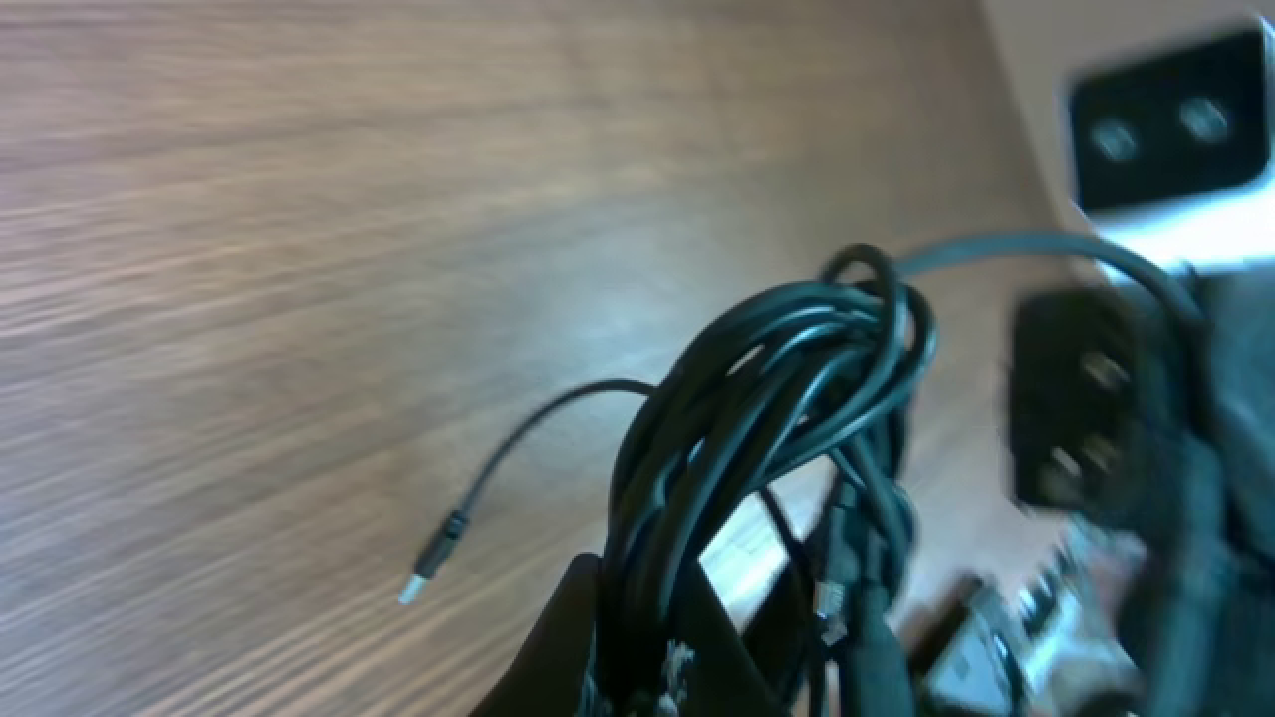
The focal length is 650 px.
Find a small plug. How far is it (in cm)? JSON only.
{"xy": [441, 546], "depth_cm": 26.7}
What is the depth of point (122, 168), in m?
0.226
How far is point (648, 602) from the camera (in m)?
0.083
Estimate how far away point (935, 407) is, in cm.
50.3
